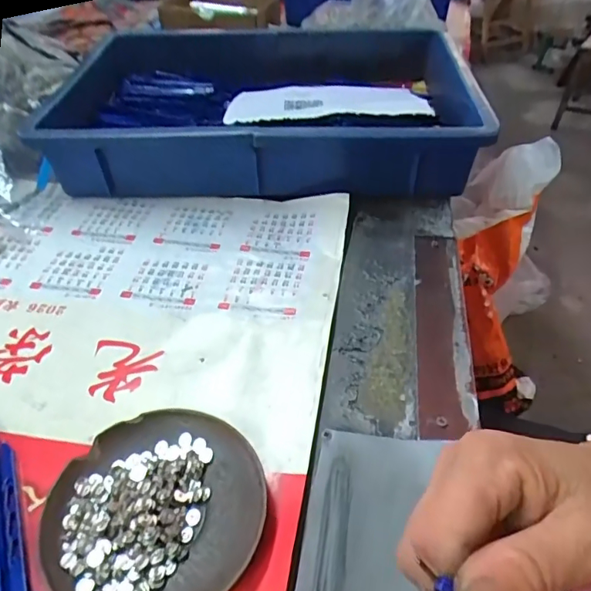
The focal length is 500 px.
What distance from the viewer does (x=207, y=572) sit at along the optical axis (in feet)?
0.81

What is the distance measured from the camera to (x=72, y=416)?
324 mm

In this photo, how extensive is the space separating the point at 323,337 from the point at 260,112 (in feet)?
1.07

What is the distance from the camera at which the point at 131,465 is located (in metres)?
0.29

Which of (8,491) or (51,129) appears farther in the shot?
(51,129)

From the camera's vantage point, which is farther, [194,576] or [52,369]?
[52,369]

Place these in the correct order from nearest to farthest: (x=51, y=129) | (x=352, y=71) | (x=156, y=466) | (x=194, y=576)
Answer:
1. (x=194, y=576)
2. (x=156, y=466)
3. (x=51, y=129)
4. (x=352, y=71)

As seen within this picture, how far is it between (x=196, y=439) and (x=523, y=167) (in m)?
0.72

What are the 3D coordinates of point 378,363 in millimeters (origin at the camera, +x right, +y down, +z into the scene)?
(58, 48, 349)

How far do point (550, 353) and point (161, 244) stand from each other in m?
1.08

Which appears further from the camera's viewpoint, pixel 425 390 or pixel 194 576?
pixel 425 390

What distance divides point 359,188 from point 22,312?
30.6 centimetres

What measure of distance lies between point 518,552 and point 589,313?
4.408ft

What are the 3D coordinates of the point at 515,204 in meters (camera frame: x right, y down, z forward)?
(0.358, -0.147, 0.814)

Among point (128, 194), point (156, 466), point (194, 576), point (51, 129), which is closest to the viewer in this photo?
point (194, 576)

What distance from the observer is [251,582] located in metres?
0.25

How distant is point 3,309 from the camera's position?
39.7cm

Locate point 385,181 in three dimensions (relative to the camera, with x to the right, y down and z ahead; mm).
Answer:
(83, -105, 463)

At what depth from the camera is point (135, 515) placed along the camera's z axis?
0.26 meters

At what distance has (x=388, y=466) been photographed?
283 millimetres

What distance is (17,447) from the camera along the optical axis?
12.24 inches

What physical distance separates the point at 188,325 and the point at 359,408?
0.14m

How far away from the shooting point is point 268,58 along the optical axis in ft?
2.08
